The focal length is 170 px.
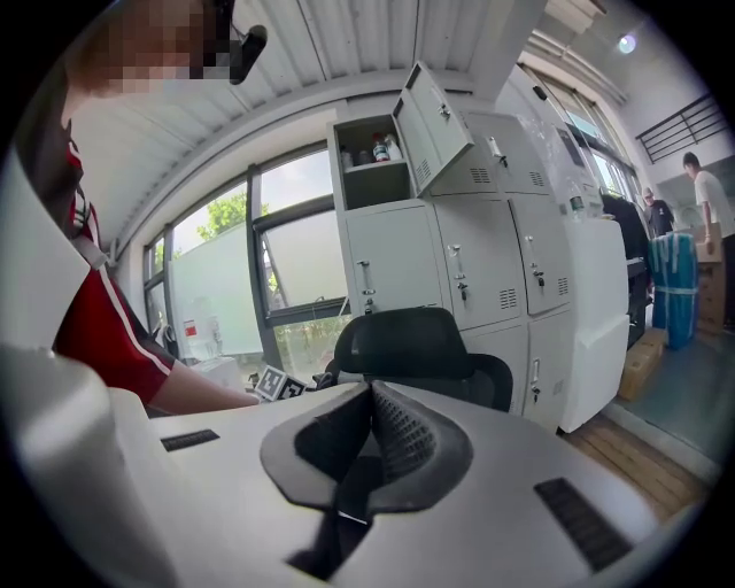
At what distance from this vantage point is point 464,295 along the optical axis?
0.482m

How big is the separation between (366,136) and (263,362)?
71.03 inches

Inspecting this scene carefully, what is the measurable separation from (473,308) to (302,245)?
133.6 cm

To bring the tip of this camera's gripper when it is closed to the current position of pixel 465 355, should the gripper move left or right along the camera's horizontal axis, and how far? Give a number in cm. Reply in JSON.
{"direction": "right", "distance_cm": 20.6}

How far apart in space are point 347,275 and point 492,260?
48.4 cm

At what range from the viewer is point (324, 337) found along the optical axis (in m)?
1.394

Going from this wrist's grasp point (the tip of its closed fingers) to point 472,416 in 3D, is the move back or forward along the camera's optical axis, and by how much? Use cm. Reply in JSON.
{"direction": "back", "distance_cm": 5.0}

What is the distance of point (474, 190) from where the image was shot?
497 millimetres

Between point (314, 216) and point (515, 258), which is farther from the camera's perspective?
point (314, 216)

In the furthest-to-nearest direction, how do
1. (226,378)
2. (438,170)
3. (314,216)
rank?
(314,216) → (226,378) → (438,170)

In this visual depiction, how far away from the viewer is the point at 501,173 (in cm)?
48.1

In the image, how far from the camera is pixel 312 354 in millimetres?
1421

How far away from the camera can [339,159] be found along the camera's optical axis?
1.833 ft

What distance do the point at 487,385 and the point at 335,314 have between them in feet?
3.575

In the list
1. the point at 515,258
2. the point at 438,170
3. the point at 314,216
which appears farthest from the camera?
the point at 314,216

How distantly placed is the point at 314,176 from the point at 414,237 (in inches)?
54.43

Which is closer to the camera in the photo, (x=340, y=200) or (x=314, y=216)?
(x=340, y=200)

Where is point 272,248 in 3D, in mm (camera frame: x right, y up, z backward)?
(-858, 436, -1398)

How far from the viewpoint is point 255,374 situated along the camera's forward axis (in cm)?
133.6

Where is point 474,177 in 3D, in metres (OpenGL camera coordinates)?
(0.378, 0.432, -0.494)

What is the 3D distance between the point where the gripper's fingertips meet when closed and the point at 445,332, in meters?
0.312

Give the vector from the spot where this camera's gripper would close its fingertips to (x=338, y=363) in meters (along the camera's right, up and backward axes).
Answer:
(-0.085, -0.140, -0.382)

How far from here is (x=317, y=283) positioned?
1389 millimetres

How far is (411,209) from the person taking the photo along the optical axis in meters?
0.523

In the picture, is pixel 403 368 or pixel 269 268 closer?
pixel 403 368

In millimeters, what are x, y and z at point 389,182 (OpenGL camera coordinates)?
(89, 502, -670)

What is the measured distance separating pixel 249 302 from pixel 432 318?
1.573 m
